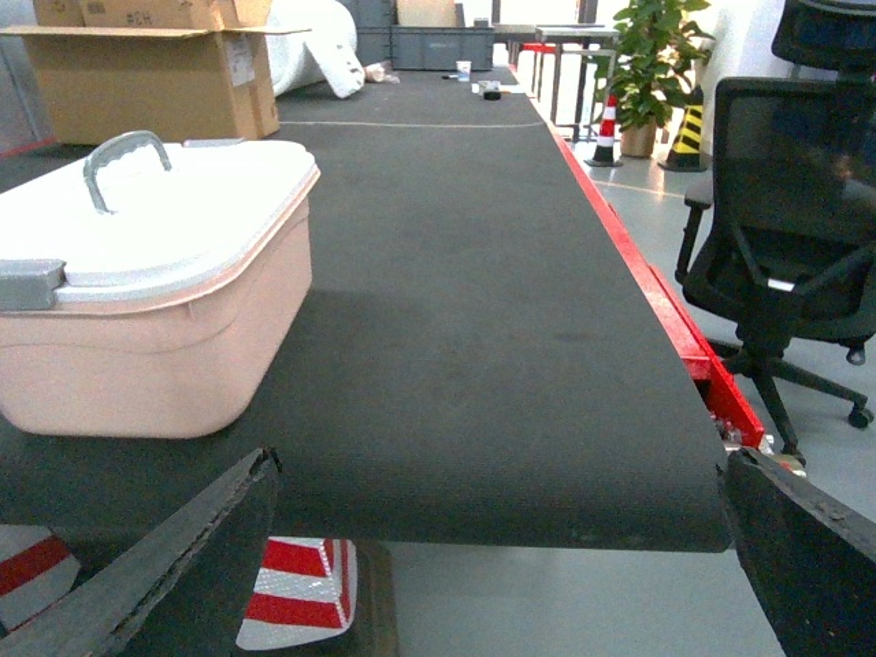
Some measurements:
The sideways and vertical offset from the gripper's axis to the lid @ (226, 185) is 202 millimetres to the left and 49 millimetres down.
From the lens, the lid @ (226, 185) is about 472 millimetres away.
